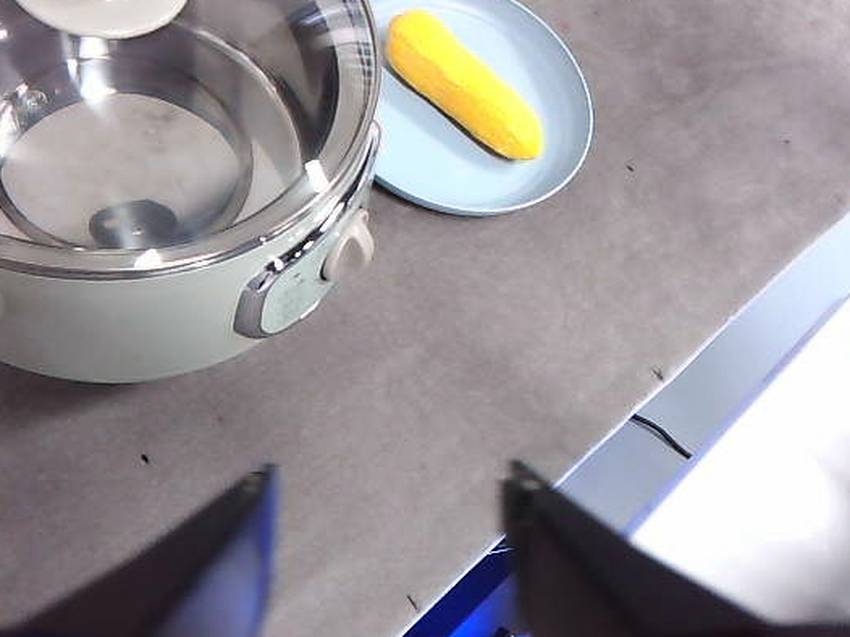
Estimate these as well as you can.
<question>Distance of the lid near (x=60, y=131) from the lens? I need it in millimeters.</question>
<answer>396 mm</answer>
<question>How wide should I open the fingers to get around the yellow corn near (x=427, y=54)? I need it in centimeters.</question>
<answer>4.0 cm</answer>
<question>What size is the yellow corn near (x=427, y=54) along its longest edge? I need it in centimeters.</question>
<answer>13.2 cm</answer>
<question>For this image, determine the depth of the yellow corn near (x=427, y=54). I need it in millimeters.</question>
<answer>487 mm</answer>
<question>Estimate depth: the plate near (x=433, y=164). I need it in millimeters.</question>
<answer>490 mm</answer>
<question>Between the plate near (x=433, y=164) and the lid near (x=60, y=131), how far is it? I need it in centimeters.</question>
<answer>22.7 cm</answer>
